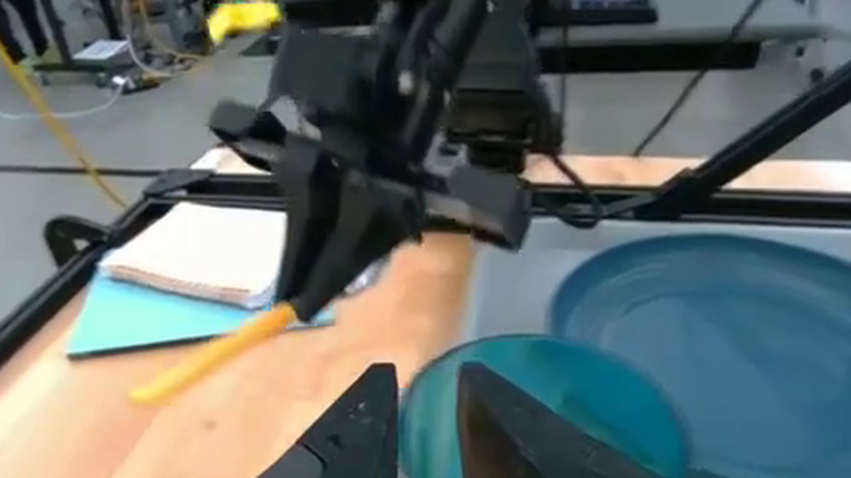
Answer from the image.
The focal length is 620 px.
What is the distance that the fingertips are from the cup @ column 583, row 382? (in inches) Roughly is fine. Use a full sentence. The gap between the jaw tips and the cup @ column 583, row 382 is about 5 inches.
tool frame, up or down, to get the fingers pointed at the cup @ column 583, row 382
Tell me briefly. Go down.
